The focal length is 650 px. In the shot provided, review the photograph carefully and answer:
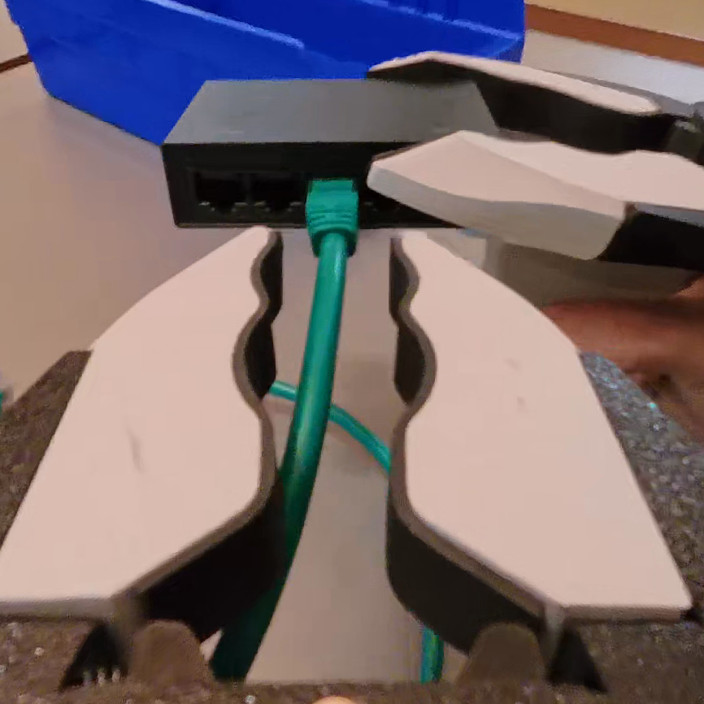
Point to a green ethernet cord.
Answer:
(319,365)

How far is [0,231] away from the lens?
345 millimetres

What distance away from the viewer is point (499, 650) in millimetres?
61

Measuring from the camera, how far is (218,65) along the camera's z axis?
31.6 cm

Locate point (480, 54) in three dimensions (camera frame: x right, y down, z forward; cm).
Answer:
(8.1, -19.8, 41.0)

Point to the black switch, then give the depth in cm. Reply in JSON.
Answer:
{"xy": [319, 116], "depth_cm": 16.2}

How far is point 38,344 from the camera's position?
28.8 centimetres

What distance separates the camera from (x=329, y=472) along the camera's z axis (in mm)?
247

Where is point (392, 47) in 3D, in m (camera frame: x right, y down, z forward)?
(0.028, -0.234, 0.472)

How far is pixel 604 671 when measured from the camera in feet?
0.200

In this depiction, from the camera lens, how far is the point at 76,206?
1.185 feet

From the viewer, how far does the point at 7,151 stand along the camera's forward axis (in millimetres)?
402
